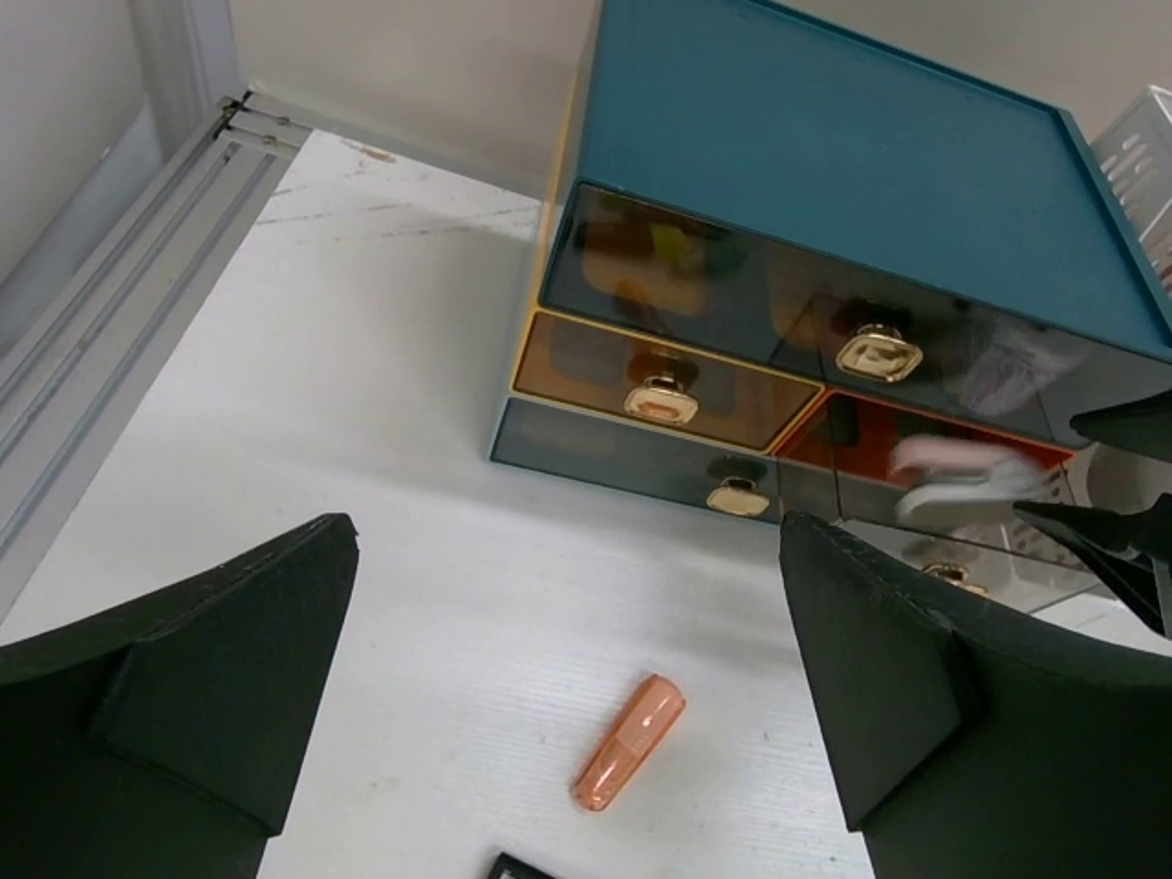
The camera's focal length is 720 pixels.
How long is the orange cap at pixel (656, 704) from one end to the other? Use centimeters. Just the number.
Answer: 8.4
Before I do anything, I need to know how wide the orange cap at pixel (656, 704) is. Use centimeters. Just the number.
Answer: 2.4
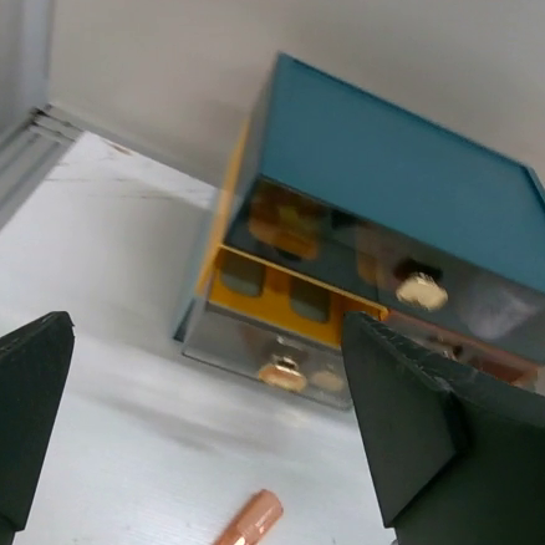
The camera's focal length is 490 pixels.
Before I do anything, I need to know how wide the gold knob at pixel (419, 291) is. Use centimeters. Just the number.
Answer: 2.5
